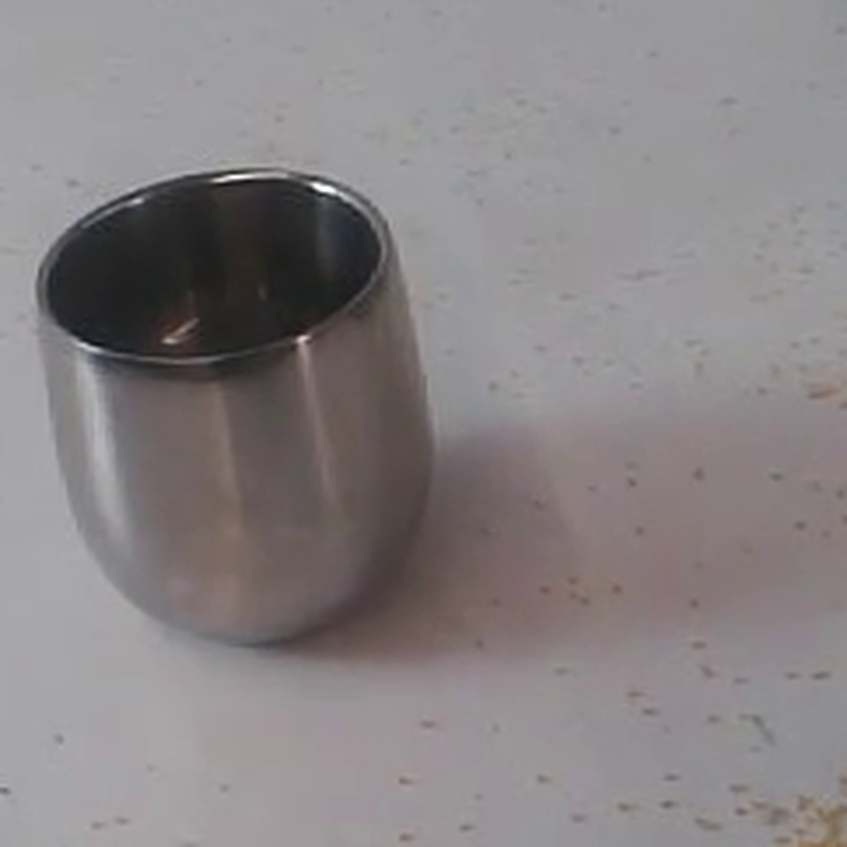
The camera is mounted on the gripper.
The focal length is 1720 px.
lens-to-small steel cup distance: 0.30 m
width of the small steel cup in scene: 0.07 m
